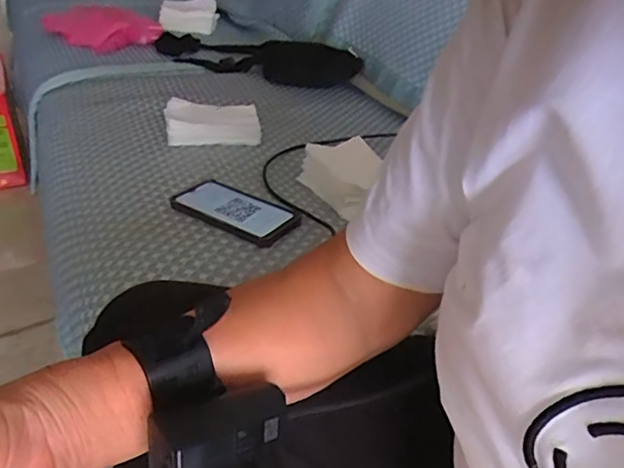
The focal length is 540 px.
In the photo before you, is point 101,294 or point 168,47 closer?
point 101,294

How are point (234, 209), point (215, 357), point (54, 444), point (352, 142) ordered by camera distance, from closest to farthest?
point (54, 444), point (215, 357), point (234, 209), point (352, 142)

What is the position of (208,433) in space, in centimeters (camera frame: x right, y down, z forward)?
(-4.8, 9.2, 24.8)

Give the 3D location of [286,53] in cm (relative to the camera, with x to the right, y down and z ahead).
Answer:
(-5.8, -40.4, 121.2)

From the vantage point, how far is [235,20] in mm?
1508

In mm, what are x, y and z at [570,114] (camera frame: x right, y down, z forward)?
(92, -43, 194)

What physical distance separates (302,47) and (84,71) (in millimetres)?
465

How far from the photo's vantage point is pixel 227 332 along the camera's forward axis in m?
0.30

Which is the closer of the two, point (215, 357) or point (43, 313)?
point (215, 357)

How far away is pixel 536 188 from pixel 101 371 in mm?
216

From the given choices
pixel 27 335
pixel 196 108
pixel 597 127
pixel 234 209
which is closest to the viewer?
pixel 597 127

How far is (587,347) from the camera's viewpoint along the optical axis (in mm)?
198

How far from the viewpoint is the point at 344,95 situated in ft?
3.52

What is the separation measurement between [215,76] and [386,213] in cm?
97.9

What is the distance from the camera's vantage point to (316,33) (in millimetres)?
1228

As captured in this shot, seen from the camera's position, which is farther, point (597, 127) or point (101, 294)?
point (101, 294)

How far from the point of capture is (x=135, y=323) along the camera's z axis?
387 millimetres

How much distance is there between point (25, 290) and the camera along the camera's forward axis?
1128 millimetres

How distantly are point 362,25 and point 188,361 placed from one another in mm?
997

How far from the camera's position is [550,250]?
21.5 centimetres

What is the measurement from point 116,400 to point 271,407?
0.08m

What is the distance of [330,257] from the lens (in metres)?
0.35

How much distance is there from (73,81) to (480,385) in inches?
43.33
